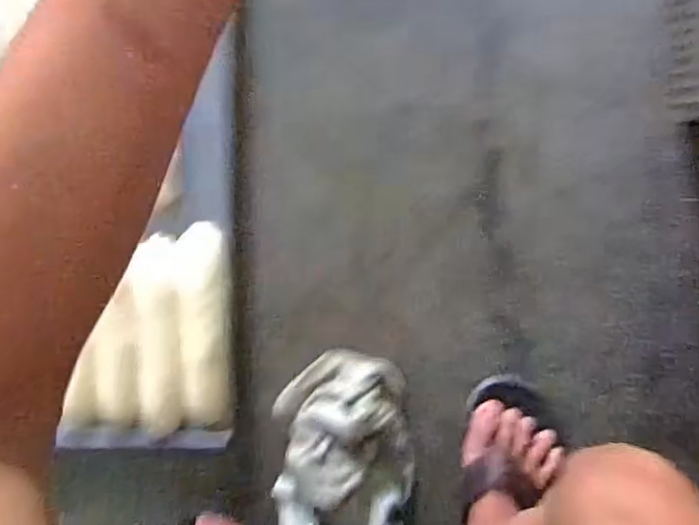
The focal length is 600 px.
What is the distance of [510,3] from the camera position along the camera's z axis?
595mm

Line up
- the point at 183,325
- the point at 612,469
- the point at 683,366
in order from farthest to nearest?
the point at 183,325
the point at 683,366
the point at 612,469

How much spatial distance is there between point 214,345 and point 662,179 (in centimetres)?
50.1

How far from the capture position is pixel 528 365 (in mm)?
644

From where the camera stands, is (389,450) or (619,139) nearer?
(619,139)

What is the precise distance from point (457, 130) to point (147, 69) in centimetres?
48.8

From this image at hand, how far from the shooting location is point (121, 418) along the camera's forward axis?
0.685m

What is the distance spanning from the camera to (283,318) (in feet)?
2.179

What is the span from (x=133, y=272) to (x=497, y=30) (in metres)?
0.455

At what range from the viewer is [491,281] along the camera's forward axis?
0.655m

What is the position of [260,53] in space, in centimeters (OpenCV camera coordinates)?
(-8.7, -20.6, 59.1)

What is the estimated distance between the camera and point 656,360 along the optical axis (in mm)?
601

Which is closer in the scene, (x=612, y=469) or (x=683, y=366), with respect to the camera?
(x=612, y=469)

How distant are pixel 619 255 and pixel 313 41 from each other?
0.384 metres

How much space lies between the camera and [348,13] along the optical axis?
0.586 metres

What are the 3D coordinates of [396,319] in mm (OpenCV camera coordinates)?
(53, 63, 669)

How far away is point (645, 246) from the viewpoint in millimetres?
605

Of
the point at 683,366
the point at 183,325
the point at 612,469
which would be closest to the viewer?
the point at 612,469

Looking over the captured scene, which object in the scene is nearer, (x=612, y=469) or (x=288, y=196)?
(x=612, y=469)

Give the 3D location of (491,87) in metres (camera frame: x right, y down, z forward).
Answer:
(0.149, -0.184, 0.618)

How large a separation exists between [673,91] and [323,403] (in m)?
0.468

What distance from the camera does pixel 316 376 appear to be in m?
0.660

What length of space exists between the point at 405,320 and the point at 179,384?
0.834 ft
